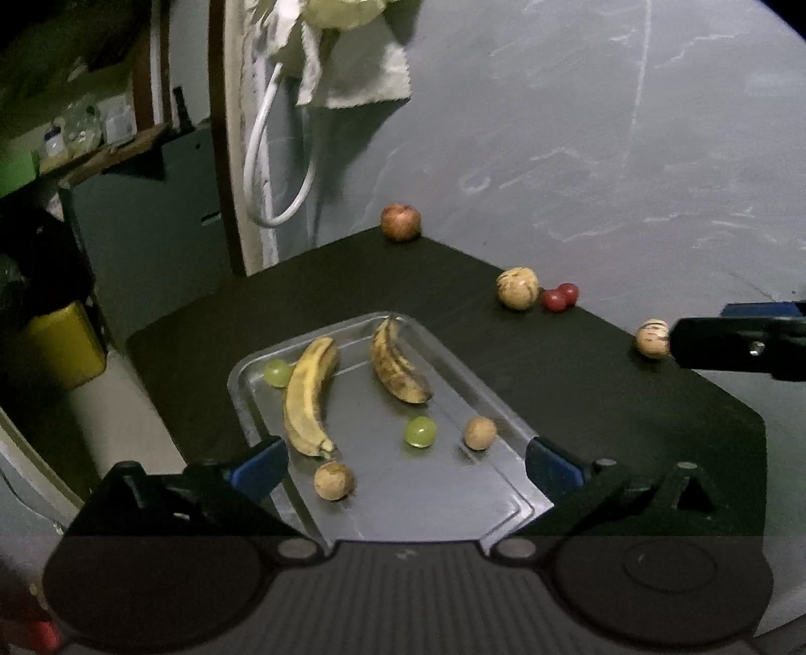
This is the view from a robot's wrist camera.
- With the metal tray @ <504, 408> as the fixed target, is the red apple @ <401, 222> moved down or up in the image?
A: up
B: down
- B
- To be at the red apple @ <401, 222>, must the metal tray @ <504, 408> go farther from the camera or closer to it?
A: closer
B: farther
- B
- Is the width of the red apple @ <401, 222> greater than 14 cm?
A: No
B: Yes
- A
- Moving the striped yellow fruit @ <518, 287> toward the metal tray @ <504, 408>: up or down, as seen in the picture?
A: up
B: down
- B
